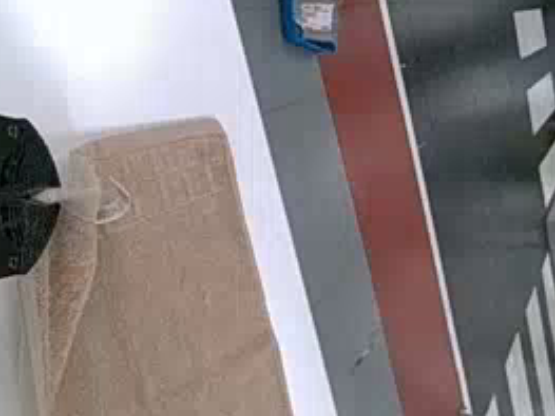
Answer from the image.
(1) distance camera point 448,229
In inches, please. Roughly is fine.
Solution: Roughly 133 inches.
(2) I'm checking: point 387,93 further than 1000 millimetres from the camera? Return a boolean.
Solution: true
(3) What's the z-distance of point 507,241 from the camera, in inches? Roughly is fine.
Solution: Looks like 181 inches.
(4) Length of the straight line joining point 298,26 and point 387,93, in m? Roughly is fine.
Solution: I'd say 0.99 metres.
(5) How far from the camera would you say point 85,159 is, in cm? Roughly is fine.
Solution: The camera is 31 centimetres from point 85,159.
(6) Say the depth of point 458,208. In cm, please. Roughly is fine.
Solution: Around 358 centimetres.
